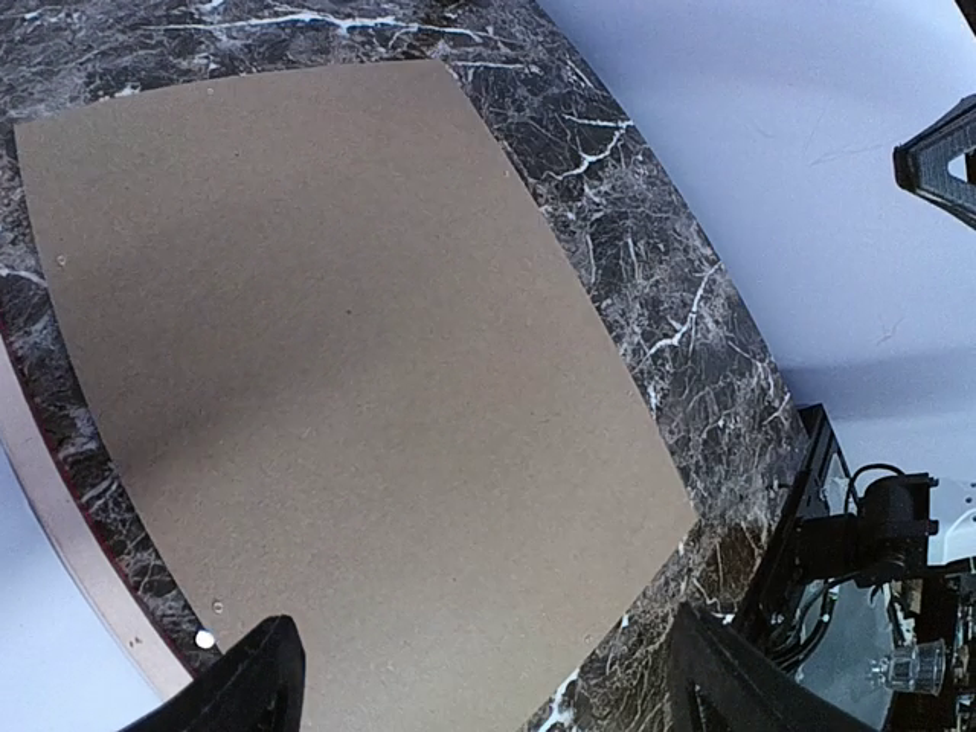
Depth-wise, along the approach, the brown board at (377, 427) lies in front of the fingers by 6 inches.
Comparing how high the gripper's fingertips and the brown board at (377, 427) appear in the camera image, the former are lower.
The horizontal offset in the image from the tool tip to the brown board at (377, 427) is 2 inches left.
